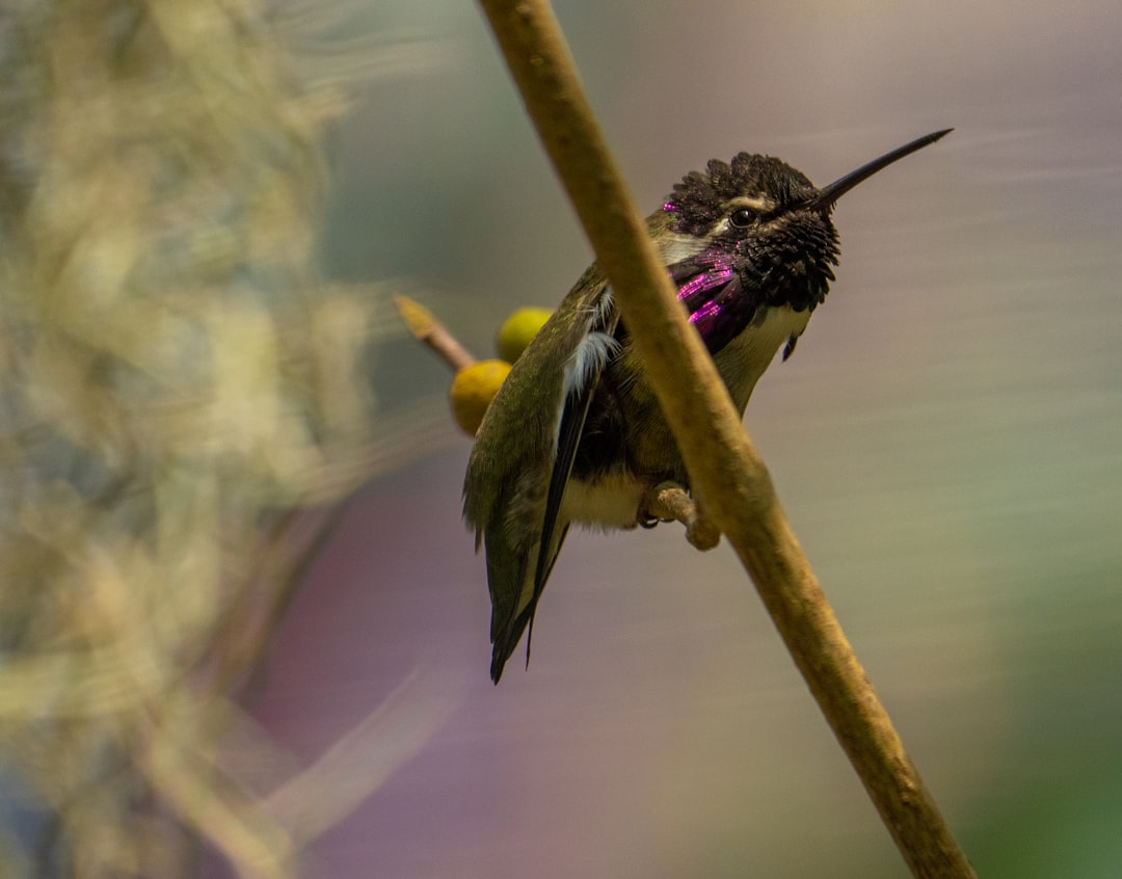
If you stretched a string from the hummingbird seen at (603,384) straight to the spot at (111,683), how long would it be? Use a full sentence. As the crow flies, the hummingbird seen at (603,384) to the spot at (111,683) is 100 millimetres.
Which of the spot at (618,376) and the spot at (8,569) is at the greater distance from the camera? Use a full sentence. Between the spot at (618,376) and the spot at (8,569), the one lying at greater depth is the spot at (8,569).
what depth is the spot at (732,237) at
Use a full sentence. The estimated depth of the spot at (732,237) from the camera is 181 millimetres.
What distance separates the hummingbird seen at (603,384) from the camera? Use a full sentence. The camera sees the hummingbird seen at (603,384) at a depth of 180 millimetres.
